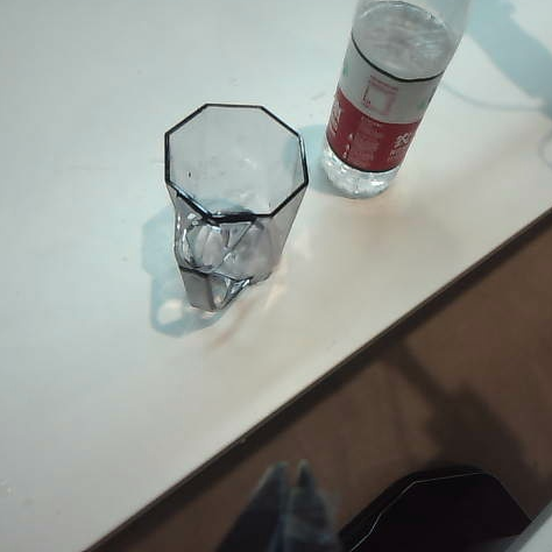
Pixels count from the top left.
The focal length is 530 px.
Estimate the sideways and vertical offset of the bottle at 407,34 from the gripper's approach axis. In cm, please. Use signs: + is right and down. 4.3, -5.2
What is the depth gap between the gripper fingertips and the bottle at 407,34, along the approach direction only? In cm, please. 26.6
